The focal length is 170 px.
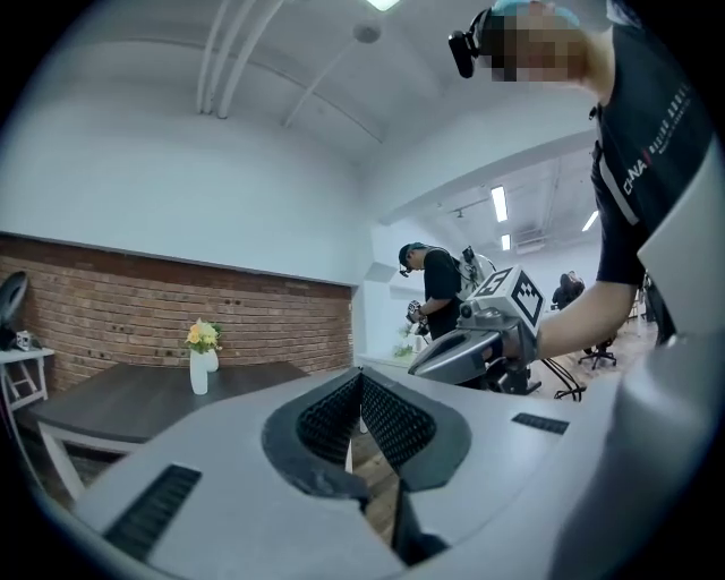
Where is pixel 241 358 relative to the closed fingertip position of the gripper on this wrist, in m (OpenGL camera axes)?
(-0.854, -0.446, -0.899)

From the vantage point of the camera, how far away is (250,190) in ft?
3.573

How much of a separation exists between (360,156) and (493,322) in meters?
2.591

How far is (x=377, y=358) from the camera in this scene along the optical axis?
130.6cm

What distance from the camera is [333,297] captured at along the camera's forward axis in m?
1.671

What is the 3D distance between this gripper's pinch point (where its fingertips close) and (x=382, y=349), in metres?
1.729

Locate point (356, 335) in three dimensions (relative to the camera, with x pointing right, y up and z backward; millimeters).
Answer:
(-60, -493, -1709)

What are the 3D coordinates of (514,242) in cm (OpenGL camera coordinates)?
(433.5, 127.7, -382.2)

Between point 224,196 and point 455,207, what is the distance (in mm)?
3625

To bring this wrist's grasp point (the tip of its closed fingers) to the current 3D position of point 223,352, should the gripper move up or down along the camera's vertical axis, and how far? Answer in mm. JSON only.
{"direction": "down", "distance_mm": 389}

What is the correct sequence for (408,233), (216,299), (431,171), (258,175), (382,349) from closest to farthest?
(216,299) < (258,175) < (431,171) < (382,349) < (408,233)

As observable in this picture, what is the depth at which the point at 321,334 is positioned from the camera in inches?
59.07

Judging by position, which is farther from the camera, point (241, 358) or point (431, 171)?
point (431, 171)

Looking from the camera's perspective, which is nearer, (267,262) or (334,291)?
(267,262)

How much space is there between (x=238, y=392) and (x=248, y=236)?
990 millimetres

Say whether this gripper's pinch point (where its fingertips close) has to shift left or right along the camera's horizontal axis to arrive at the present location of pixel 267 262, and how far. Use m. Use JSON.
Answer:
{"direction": "left", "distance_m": 0.689}

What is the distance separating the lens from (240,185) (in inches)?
40.64

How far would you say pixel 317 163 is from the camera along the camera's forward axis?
1601 millimetres

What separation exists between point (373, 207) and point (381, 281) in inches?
33.00

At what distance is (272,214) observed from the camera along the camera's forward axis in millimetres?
1202

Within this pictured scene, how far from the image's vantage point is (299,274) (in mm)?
1301

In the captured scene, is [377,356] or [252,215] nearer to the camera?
[252,215]

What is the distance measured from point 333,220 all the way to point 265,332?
3.947ft

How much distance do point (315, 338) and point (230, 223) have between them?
1.130 meters

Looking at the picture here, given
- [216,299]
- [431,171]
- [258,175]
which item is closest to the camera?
[216,299]

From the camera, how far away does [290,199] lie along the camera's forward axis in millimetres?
1328

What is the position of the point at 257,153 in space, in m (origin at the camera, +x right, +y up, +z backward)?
(-0.917, 1.183, -1.131)
